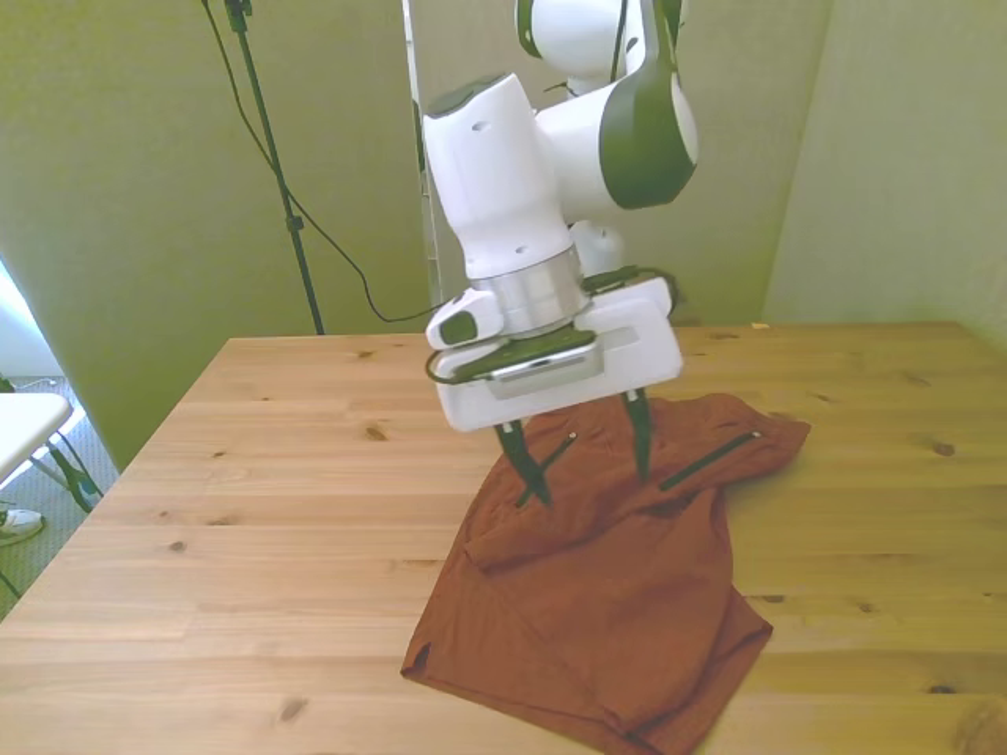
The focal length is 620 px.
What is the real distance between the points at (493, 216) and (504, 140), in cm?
5.0
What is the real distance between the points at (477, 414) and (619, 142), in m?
0.238
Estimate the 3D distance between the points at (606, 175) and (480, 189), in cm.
10.4
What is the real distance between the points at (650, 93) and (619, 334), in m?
0.174
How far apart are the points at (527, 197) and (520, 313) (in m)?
0.082
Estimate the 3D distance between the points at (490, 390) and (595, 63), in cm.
35.2
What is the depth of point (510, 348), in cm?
49.6
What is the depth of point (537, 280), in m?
0.448
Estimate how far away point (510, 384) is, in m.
0.508
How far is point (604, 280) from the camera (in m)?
0.477
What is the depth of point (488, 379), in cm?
50.9
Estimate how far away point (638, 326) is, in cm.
47.5
